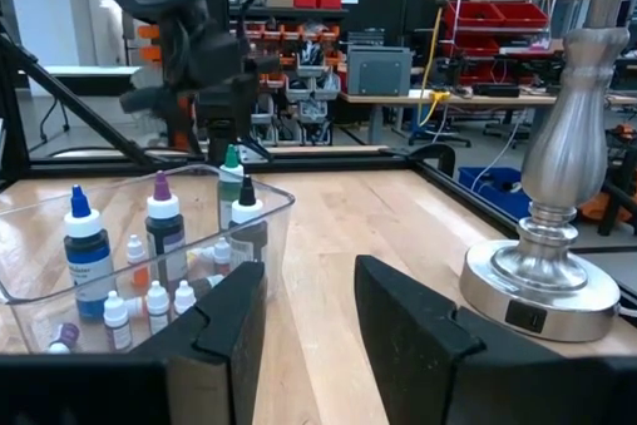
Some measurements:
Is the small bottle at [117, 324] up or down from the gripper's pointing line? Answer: Down
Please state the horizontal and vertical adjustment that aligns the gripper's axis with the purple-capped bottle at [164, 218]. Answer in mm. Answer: Left: 95 millimetres / down: 71 millimetres
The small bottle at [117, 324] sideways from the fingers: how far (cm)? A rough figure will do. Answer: Left: 11 centimetres
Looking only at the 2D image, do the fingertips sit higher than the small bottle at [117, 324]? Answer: Yes
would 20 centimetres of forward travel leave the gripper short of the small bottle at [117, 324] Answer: No
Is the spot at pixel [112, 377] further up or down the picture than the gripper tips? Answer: Down
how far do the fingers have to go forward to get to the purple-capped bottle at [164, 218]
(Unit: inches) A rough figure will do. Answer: Around 8 inches
